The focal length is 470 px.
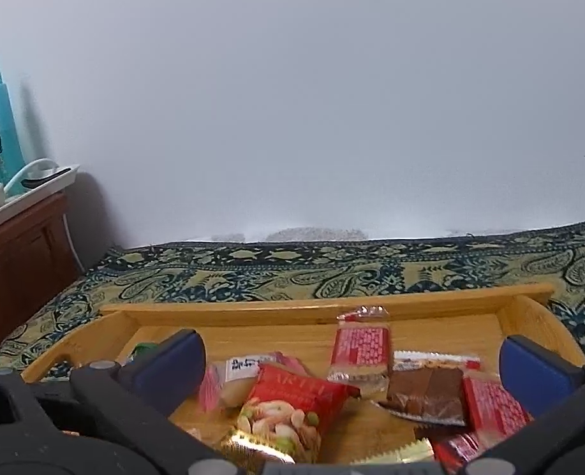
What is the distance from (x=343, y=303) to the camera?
35.7cm

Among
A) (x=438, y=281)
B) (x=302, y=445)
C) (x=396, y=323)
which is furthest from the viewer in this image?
(x=438, y=281)

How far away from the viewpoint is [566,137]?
1.572ft

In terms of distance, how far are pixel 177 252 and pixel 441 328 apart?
0.39m

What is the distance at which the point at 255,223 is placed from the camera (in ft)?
2.09

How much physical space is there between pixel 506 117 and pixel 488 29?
0.10 meters

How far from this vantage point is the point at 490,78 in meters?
0.48

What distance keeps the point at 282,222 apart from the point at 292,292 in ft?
0.66

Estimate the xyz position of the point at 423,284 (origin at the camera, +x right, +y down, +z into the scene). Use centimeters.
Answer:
(11.6, 4.3, 41.1)

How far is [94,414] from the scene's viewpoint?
3.05 inches

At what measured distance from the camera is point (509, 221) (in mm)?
539

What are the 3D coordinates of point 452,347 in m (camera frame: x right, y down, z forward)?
(0.107, 0.076, 0.304)

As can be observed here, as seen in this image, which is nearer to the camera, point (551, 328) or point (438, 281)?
point (551, 328)

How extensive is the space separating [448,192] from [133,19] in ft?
1.54

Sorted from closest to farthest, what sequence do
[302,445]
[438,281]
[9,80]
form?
[302,445] → [438,281] → [9,80]

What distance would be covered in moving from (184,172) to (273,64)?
194 millimetres

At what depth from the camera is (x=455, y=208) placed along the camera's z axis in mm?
554

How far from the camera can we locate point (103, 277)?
58.3cm

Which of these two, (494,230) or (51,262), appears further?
(51,262)

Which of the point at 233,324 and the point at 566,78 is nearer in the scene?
the point at 233,324

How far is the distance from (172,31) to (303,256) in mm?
331

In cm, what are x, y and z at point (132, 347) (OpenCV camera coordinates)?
(-13.7, 9.3, 38.0)

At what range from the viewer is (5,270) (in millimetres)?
519
